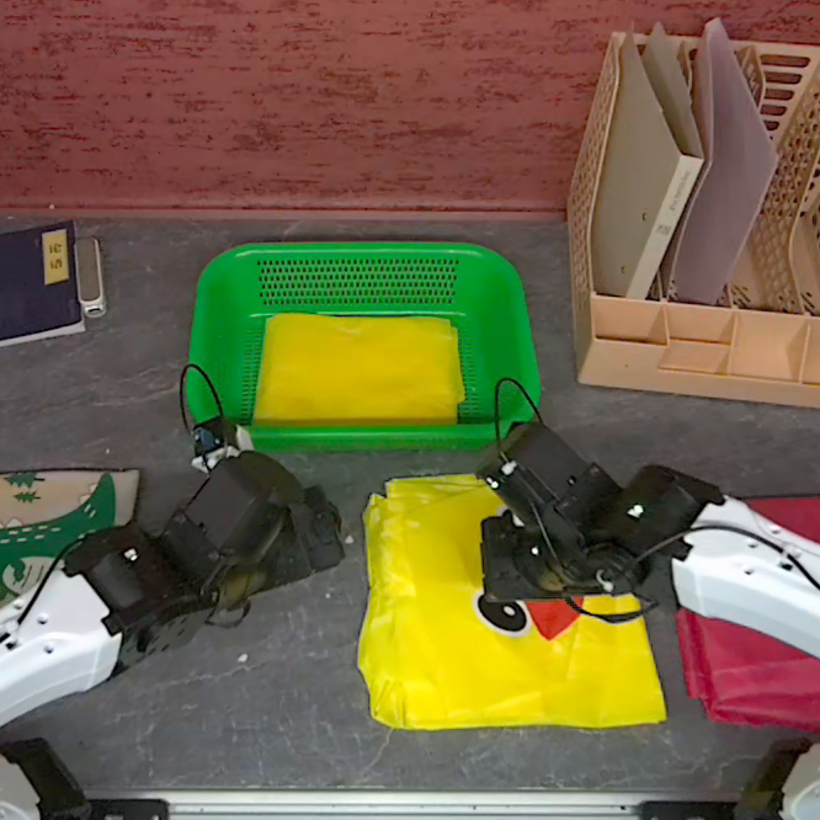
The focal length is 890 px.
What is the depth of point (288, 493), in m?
0.63
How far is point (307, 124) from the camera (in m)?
1.15
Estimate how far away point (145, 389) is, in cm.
105.3
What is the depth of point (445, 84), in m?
1.10
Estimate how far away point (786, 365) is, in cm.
104.4
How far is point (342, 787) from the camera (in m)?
0.79
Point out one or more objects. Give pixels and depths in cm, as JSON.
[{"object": "grey purple folder", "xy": [743, 145], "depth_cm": 95.1}, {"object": "beige file organizer", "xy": [727, 202], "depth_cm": 101.5}, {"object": "dark blue book", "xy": [25, 288], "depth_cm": 113.5}]
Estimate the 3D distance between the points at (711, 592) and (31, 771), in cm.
49.8
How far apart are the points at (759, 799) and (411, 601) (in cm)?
33.4
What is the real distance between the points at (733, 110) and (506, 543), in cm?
55.1
